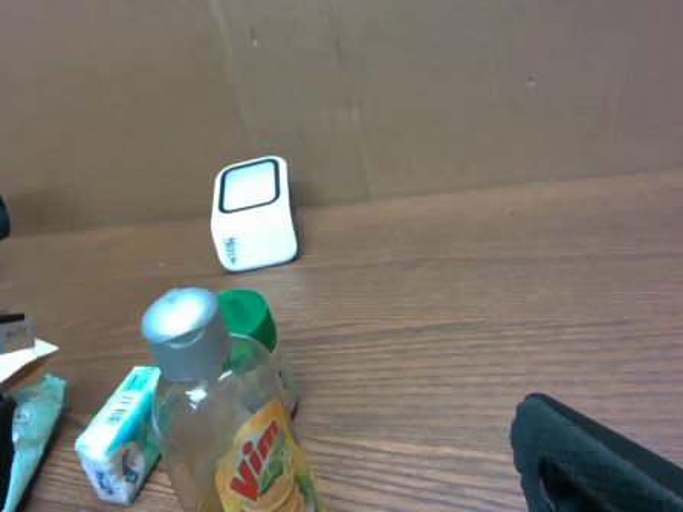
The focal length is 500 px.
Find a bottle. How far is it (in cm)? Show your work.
Position in the image: (239, 468)
Edge pixels: (156, 433), (279, 389)
Size in the image = √((279 − 156)² + (433 − 389)²) = 131 px
True size ≈ 5.3 cm
Depth = focal length × true size ÷ size in the image = 500 × 5.3 ÷ 131 = 20.2 cm
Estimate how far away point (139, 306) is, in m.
0.55
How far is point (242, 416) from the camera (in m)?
0.20
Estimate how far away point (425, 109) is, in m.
0.56
